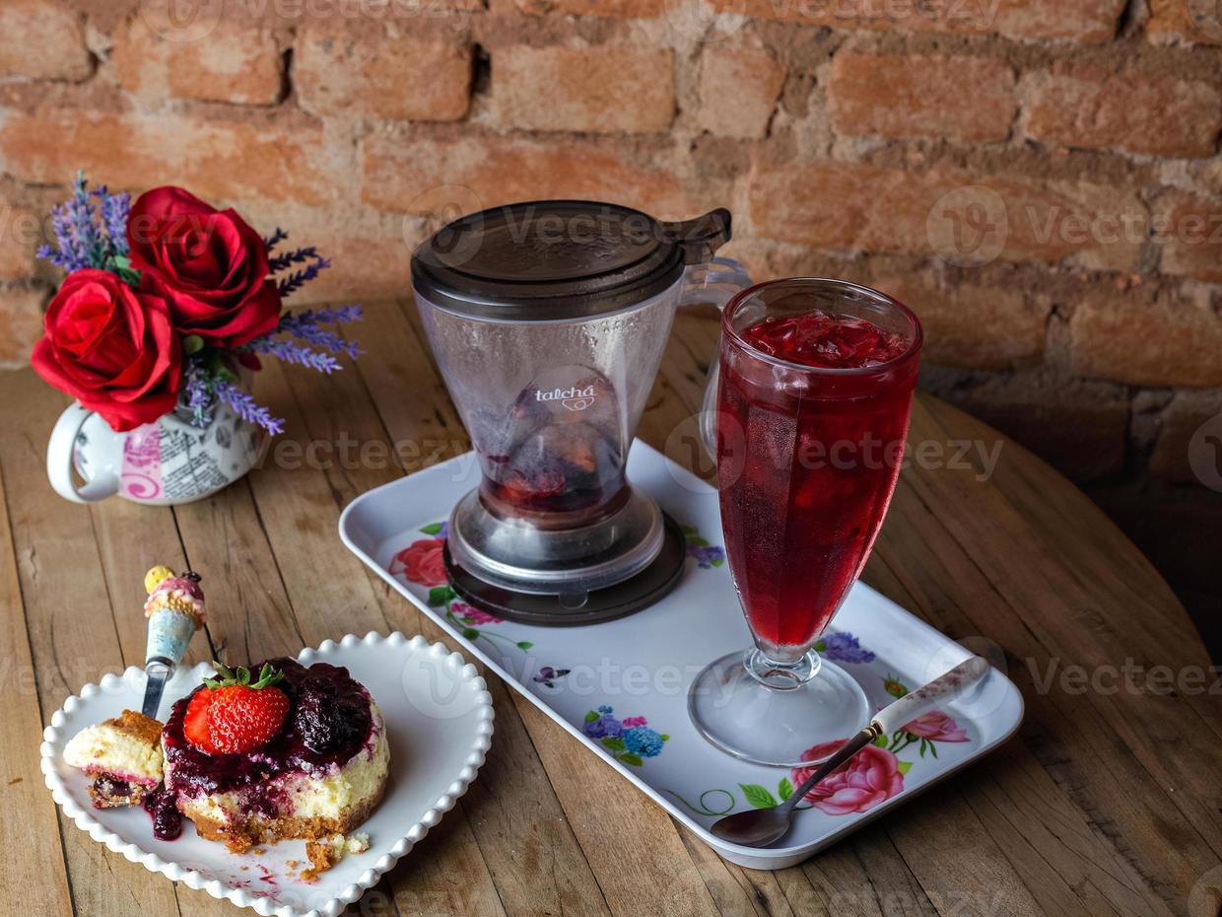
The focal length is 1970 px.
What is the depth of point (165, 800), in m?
0.76
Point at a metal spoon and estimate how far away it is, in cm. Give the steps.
Pixel: (881, 725)
Endpoints: (730, 840), (983, 658)
Size in the image = √((983 - 730)² + (840 - 658)²) = 312 px
Actual size ≈ 12.1 cm
Depth = focal length × actual size / size in the image = 1970 × 12.1 / 312 = 76.4 cm
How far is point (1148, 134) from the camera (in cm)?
112.2
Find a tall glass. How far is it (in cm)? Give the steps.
Pixel: (801, 500)
Endpoints: (771, 761), (828, 283)
Size in the image = √((828 - 771)² + (761 - 283)²) = 481 px
Actual size ≈ 18.7 cm
Depth = focal length × actual size / size in the image = 1970 × 18.7 / 481 = 76.6 cm
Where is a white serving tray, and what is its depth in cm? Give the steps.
Pixel: (677, 655)
Endpoints: (341, 533), (961, 765)
Size in the image = √((961 - 341)² + (765 - 533)²) = 662 px
Actual size ≈ 28.3 cm
Depth = focal length × actual size / size in the image = 1970 × 28.3 / 662 = 84.2 cm
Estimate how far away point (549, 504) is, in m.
0.88
